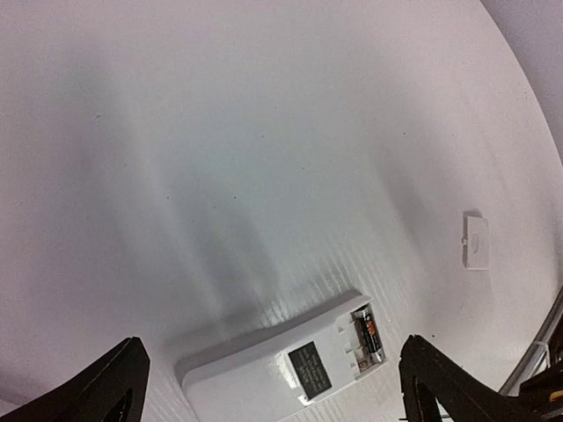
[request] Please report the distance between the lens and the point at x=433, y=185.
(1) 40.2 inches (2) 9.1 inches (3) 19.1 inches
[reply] (2) 9.1 inches
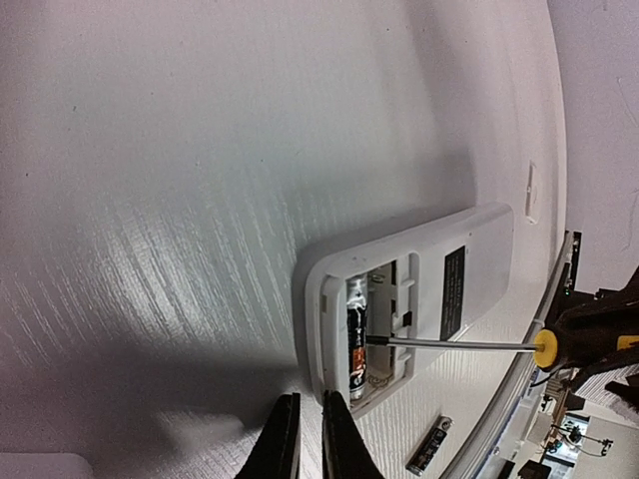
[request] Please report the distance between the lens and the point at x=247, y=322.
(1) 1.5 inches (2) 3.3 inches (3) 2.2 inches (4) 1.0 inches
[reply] (2) 3.3 inches
